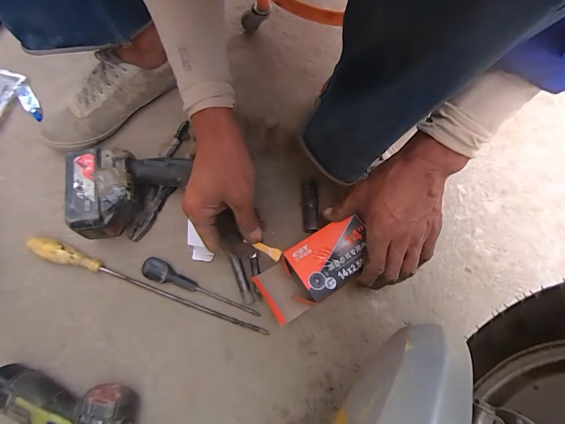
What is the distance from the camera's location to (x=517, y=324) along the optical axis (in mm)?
306

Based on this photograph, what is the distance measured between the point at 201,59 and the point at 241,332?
341mm

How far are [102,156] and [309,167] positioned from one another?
30.2 centimetres

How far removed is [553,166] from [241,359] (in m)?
0.56

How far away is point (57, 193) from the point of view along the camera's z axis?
49.2 cm

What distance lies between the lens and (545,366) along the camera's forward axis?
280 millimetres

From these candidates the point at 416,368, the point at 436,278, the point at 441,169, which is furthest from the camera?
the point at 436,278

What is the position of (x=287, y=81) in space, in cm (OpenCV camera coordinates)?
(0.6, -22.7, 56.0)

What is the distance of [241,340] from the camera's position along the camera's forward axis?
435 mm

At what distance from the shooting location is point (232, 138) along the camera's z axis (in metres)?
0.32

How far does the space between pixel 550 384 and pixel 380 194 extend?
207 mm

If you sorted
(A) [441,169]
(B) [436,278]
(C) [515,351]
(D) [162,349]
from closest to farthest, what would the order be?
(C) [515,351] < (A) [441,169] < (D) [162,349] < (B) [436,278]

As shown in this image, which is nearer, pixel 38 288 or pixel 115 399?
pixel 115 399

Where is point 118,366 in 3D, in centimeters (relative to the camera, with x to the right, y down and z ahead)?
(-21.9, 20.5, 41.2)

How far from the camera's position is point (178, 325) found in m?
0.44

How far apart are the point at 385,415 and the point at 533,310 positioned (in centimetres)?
19.6

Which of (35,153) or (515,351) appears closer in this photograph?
(515,351)

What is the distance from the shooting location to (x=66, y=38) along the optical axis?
361 millimetres

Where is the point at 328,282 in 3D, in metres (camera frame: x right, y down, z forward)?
(0.055, 0.087, 0.400)

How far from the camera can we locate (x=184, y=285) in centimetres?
43.8

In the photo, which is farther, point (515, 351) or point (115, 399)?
point (115, 399)

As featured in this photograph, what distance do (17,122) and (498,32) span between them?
0.64m

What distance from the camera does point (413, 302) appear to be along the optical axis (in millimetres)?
460
